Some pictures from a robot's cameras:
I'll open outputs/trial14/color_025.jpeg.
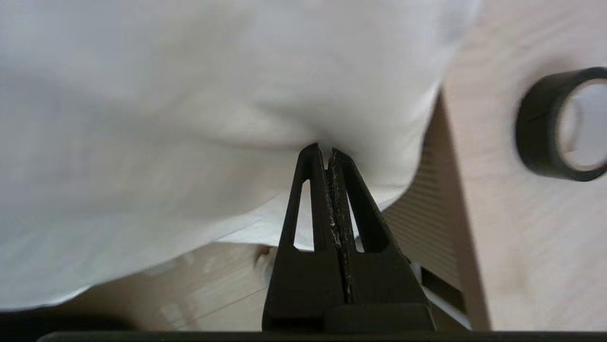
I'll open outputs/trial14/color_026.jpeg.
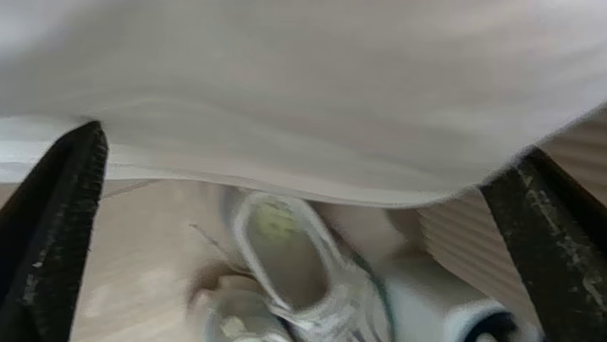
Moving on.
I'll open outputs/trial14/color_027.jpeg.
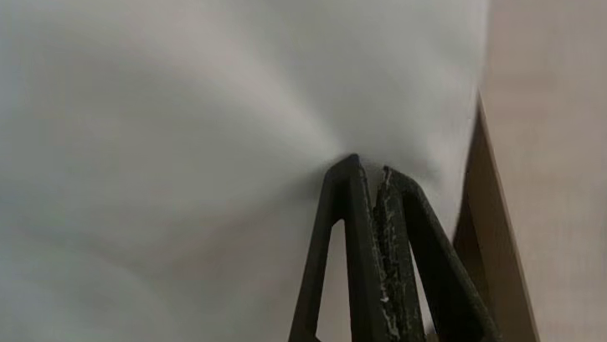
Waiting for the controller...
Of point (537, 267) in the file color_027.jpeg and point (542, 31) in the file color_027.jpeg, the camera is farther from point (542, 31) in the file color_027.jpeg.
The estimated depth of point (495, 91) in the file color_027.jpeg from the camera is 17.6 cm.
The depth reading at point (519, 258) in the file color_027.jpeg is 16.1 cm.
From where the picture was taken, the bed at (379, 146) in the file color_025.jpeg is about 14.5 cm away.
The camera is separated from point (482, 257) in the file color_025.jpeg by 16.7 cm.
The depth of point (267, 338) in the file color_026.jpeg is 53.4 cm.
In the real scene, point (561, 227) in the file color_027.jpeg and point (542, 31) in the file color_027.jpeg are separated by 6.9 cm, point to point.
